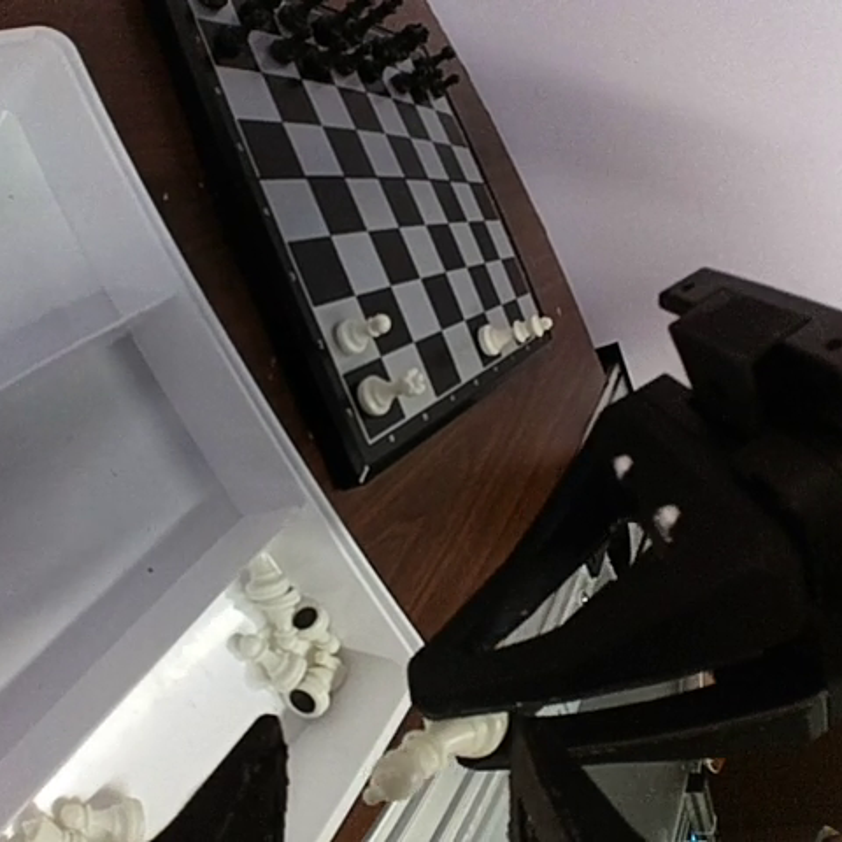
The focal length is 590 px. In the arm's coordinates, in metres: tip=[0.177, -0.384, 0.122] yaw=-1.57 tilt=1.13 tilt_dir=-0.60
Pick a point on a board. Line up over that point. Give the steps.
Board: pixel (353, 188)
Spot straight below the gripper: (124, 699)
Offset right in the picture ~ 0.066 m
Offset up in the picture ~ 0.250 m
Picture right, in the arm's axes = (cos(yaw), sin(yaw)) = (cos(-1.57), sin(-1.57)) = (0.001, -1.000)
Picture up, in the arm's axes = (-sin(yaw), cos(yaw)) = (1.000, 0.001)
Move = offset right * picture right + offset up * picture up = 0.066 * (0.001, -1.000) + 0.250 * (1.000, 0.001) = (0.250, -0.066) m
Goal = tip + move = (0.177, -0.384) + (0.250, -0.066) = (0.427, -0.450) m
Length of the move = sqrt(0.250**2 + (-0.066)**2) = 0.259 m
Lined up before moving (within 0.02 m)? 0.259 >= 0.02, so no
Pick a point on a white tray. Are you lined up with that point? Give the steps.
White tray: pixel (57, 463)
Spot straight below the gripper: (124, 699)
Offset right in the picture ~ -0.034 m
Offset up in the picture ~ 0.068 m
Picture right, in the arm's axes = (cos(yaw), sin(yaw)) = (cos(-1.57), sin(-1.57)) = (0.001, -1.000)
Picture up, in the arm's axes = (-sin(yaw), cos(yaw)) = (1.000, 0.001)
Move = offset right * picture right + offset up * picture up = -0.034 * (0.001, -1.000) + 0.068 * (1.000, 0.001) = (0.068, 0.034) m
Goal = tip + move = (0.177, -0.384) + (0.068, 0.034) = (0.245, -0.350) m
Length of the move = sqrt(0.068**2 + 0.034**2) = 0.076 m
Lined up (within 0.02 m)? 0.076 >= 0.02, so no
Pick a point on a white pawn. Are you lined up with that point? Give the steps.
White pawn: pixel (356, 334)
Spot straight below the gripper: (124, 699)
Offset right in the picture ~ 0.072 m
Offset up in the picture ~ 0.157 m
Picture right, in the arm's axes = (cos(yaw), sin(yaw)) = (cos(-1.57), sin(-1.57)) = (0.001, -1.000)
Picture up, in the arm's axes = (-sin(yaw), cos(yaw)) = (1.000, 0.001)
Move = offset right * picture right + offset up * picture up = 0.072 * (0.001, -1.000) + 0.157 * (1.000, 0.001) = (0.157, -0.072) m
Goal = tip + move = (0.177, -0.384) + (0.157, -0.072) = (0.334, -0.456) m
Length of the move = sqrt(0.157**2 + (-0.072)**2) = 0.173 m
Lined up (within 0.02 m)? 0.173 >= 0.02, so no
